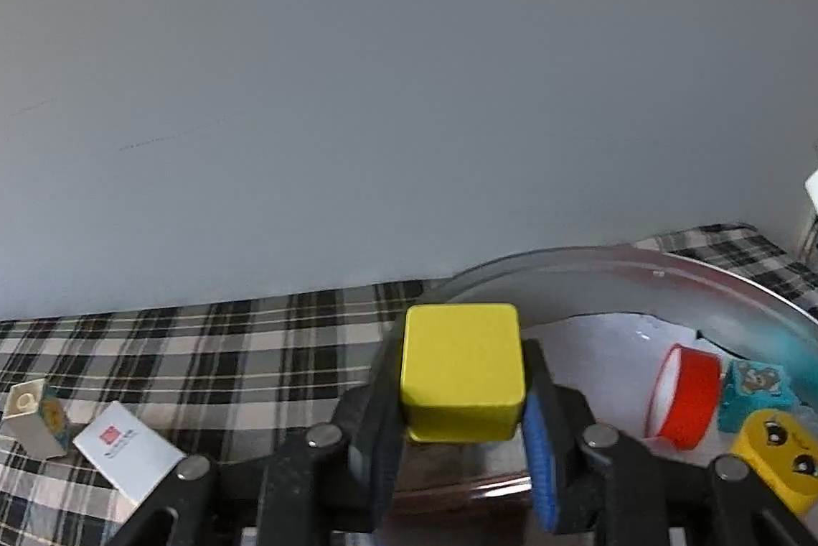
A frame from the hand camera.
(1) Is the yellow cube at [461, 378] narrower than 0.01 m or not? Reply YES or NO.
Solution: NO
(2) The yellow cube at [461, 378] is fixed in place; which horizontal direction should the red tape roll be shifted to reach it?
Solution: left
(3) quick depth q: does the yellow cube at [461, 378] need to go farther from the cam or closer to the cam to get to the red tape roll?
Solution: farther
